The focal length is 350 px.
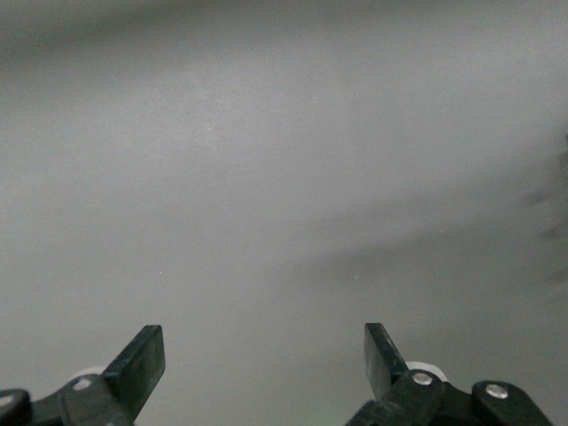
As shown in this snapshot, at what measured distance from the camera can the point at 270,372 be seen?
1.994ft

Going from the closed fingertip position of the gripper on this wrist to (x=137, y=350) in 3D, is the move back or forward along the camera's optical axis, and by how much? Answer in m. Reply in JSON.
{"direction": "back", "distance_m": 0.038}

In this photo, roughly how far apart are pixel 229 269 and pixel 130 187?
205mm

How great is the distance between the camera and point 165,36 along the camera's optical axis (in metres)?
0.505

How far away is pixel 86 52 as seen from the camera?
1.669 ft

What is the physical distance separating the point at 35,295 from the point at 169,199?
11.53 inches

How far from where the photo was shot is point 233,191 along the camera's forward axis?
1.796 feet

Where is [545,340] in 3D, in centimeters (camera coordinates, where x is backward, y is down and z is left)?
(-59.2, 21.4, -44.9)

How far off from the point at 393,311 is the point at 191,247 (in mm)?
357

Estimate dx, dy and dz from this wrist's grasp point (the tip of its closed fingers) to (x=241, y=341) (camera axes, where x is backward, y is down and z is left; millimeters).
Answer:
(-433, 154, 68)

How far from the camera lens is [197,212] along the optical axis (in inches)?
21.82

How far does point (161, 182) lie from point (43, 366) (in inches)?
15.86

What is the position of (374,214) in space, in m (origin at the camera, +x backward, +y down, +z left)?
(-0.554, -0.004, -0.142)

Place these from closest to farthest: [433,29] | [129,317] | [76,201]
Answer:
[433,29]
[76,201]
[129,317]

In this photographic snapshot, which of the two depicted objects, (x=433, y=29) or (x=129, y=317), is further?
(x=129, y=317)

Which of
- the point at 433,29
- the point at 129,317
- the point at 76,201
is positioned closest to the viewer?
the point at 433,29

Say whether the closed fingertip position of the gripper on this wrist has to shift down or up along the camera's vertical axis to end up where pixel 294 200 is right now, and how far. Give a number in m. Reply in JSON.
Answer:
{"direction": "up", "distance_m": 0.089}

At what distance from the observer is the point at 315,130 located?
0.529m

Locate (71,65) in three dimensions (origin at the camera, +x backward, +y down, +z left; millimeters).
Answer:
(-512, -228, 324)

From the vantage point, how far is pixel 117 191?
548 mm

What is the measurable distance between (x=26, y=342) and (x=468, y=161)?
31.75 inches

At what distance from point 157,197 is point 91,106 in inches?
6.64

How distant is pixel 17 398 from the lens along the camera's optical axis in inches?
3.84

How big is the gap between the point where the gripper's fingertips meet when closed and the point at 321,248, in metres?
0.406

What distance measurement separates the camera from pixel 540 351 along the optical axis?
1.954 ft

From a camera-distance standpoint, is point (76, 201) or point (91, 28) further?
point (76, 201)
